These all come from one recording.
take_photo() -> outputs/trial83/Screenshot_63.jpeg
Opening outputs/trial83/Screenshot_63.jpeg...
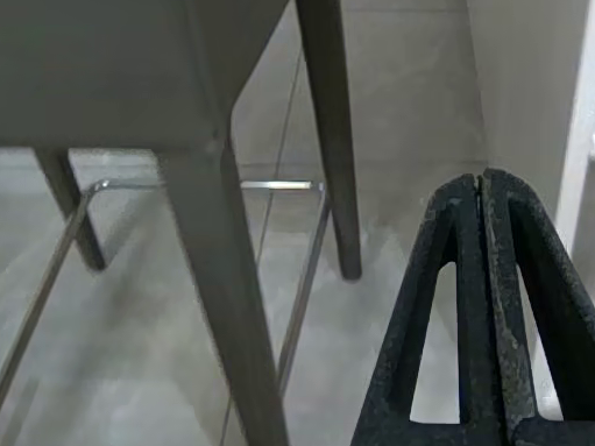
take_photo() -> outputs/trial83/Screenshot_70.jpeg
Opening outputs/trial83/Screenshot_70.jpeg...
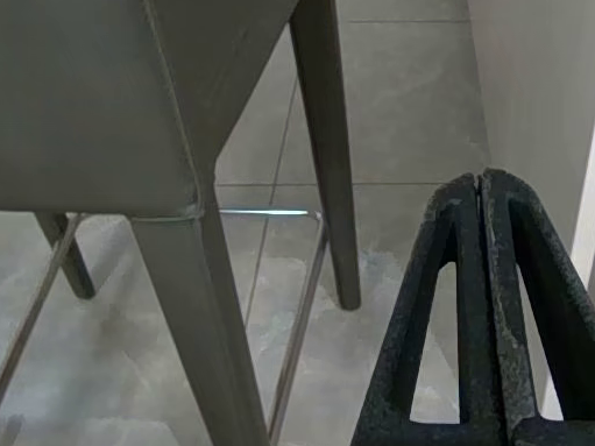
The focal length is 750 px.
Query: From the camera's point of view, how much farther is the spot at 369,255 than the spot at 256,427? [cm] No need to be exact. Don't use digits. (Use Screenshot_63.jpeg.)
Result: forty-nine centimetres
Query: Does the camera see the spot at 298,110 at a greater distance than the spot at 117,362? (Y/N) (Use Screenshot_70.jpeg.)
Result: Y
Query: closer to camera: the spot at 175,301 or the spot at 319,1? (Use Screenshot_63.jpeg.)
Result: the spot at 319,1
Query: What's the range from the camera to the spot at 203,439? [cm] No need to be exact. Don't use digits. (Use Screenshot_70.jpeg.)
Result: ninety-three centimetres
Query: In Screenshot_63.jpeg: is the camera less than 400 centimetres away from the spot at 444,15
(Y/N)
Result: Y
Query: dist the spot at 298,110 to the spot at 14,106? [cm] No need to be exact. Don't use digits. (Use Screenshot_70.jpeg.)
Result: one hundred eight centimetres
